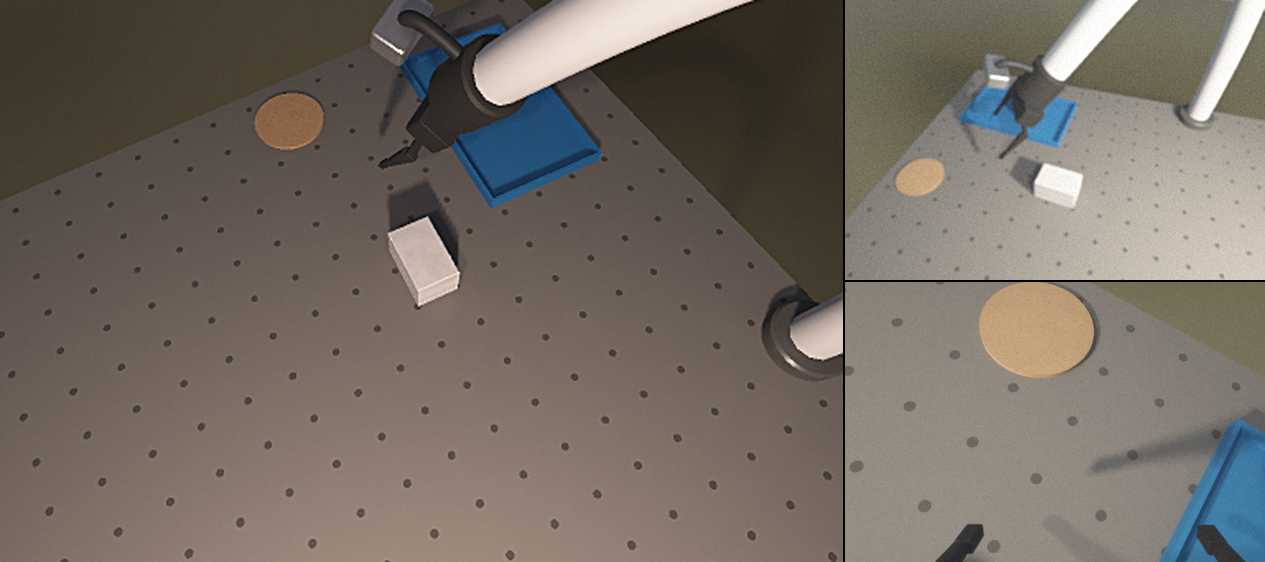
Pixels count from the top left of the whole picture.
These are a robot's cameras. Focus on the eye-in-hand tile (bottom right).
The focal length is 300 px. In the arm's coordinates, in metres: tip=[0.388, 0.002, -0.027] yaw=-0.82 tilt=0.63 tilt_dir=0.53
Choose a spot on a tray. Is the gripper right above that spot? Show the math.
Tray: at (1263, 527)
Where the gripper would land if it went straight down: (1076, 536)
Gap right in the picture ≈ 0.140 m
Gap up in the picture ≈ 0.008 m
Picture right, in the arm's axes = (cos(yaw), sin(yaw)) = (cos(-0.82), sin(-0.82)) = (0.682, -0.731)
Picture up, in the arm's axes = (-sin(yaw), cos(yaw)) = (0.731, 0.682)
Move = gap right · picture right + gap up · picture up = 0.140 · (0.682, -0.731) + 0.008 · (0.731, 0.682) = (0.101, -0.097) m
New position = tip + move = (0.388, 0.002) + (0.101, -0.097) = (0.489, -0.095) m
Distance to move = √(0.101² + (-0.097)²) = 0.140 m
Lined up (within 0.02 m)? 0.140 ≥ 0.02, so no
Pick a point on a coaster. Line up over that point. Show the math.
Coaster: at (1036, 329)
Where the gripper would land if it went straight down: (1076, 536)
Gap right in the picture ≈ -0.035 m
Gap up in the picture ≈ 0.166 m
Picture right, in the arm's axes = (cos(yaw), sin(yaw)) = (cos(-0.82), sin(-0.82)) = (0.682, -0.731)
Picture up, in the arm's axes = (-sin(yaw), cos(yaw)) = (0.731, 0.682)
Move = gap right · picture right + gap up · picture up = -0.035 · (0.682, -0.731) + 0.166 · (0.731, 0.682) = (0.097, 0.139) m
New position = tip + move = (0.388, 0.002) + (0.097, 0.139) = (0.485, 0.141) m
Distance to move = √(0.097² + 0.139²) = 0.169 m
Lined up to begin with (within 0.02 m)? 0.169 ≥ 0.02, so no
